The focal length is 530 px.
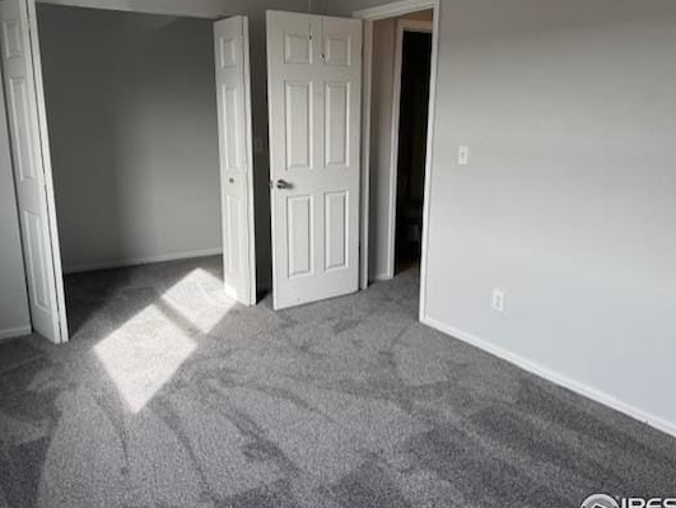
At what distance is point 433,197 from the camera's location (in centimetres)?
355

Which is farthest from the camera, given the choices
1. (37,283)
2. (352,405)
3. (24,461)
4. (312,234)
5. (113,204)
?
(113,204)

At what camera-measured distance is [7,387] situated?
2869 millimetres

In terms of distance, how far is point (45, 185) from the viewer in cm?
313

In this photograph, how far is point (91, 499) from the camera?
81.6 inches

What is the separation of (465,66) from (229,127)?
5.61 ft

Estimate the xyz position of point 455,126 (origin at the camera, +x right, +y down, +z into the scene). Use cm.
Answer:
(73, -80, 331)

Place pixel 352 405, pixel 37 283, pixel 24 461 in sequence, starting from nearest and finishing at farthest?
pixel 24 461 < pixel 352 405 < pixel 37 283

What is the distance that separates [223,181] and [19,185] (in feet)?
4.48

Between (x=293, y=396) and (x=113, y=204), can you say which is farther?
(x=113, y=204)

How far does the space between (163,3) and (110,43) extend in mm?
1343

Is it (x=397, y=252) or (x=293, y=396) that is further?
(x=397, y=252)

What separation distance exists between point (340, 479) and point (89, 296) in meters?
2.91

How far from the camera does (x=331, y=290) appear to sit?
423 cm

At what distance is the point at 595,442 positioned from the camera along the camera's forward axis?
2472 mm

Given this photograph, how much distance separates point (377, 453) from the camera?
2.37m

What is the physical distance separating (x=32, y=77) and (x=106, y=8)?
28.8 inches

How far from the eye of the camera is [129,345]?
3.38m

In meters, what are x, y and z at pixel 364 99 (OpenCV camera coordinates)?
(0.21, -1.19, 4.06)

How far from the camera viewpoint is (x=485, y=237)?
327 cm

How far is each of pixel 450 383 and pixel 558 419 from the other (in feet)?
1.87

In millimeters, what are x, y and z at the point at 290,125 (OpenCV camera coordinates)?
(-333, -910, 3724)

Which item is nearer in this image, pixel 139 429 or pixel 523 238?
pixel 139 429
